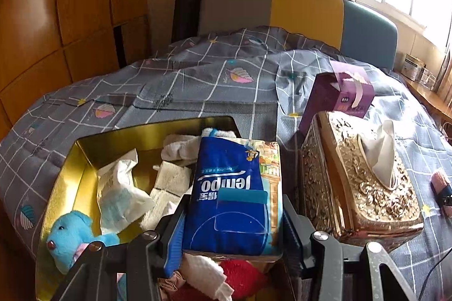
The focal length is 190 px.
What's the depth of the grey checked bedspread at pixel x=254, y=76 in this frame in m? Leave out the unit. 0.523
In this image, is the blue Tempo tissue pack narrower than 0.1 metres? yes
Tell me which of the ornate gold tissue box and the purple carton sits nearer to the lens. ornate gold tissue box
